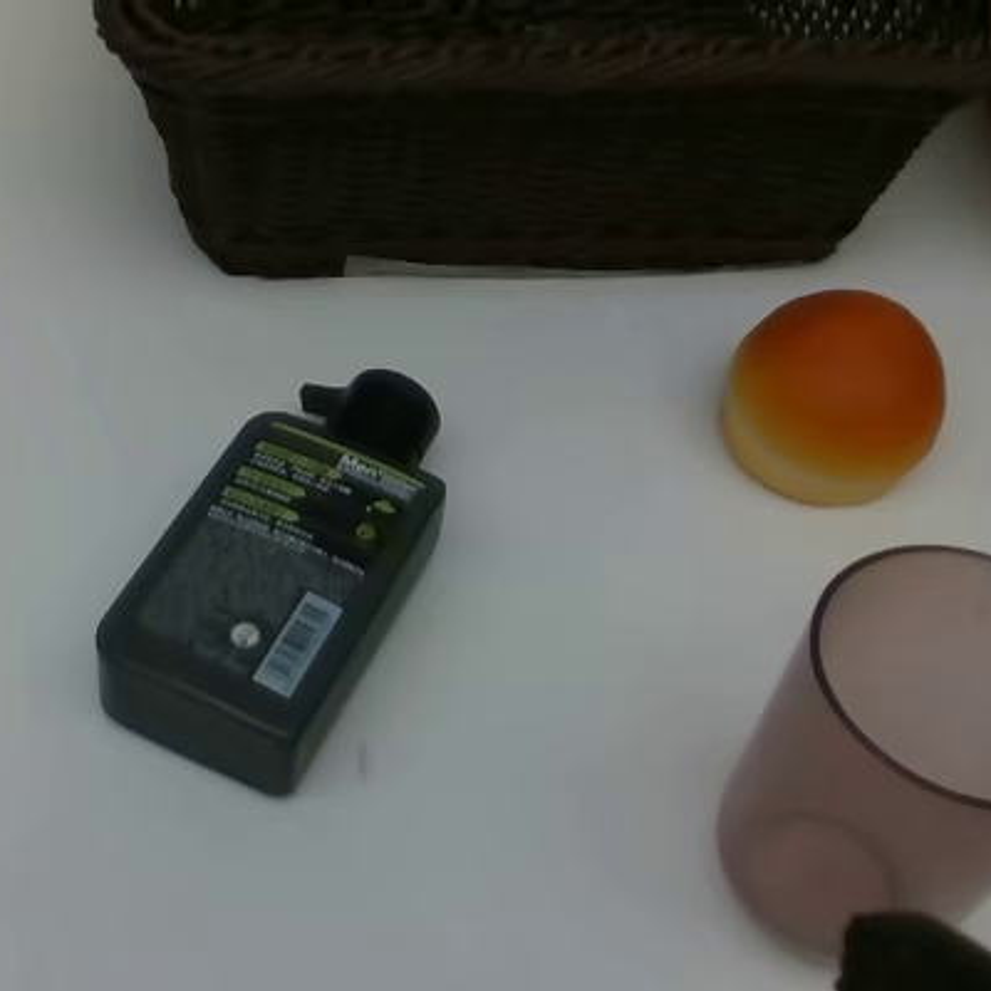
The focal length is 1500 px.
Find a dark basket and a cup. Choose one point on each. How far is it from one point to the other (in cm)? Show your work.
Dark basket: pixel (548, 135), depth: about 47.6 cm
Cup: pixel (873, 766), depth: about 31.7 cm
Difference in the image plane: about 18.7 cm
Depth difference = 47.6 - 31.7 = 15.9 cm
Straight-line distance = sqrt(difference in the image plane^2 + depth difference^2) = sqrt(18.7^2 + 15.9^2) = 24.5 cm
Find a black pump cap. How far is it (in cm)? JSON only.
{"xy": [382, 414], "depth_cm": 45.9}
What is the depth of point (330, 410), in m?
0.48
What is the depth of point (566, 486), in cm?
48.2
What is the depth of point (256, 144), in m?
0.47
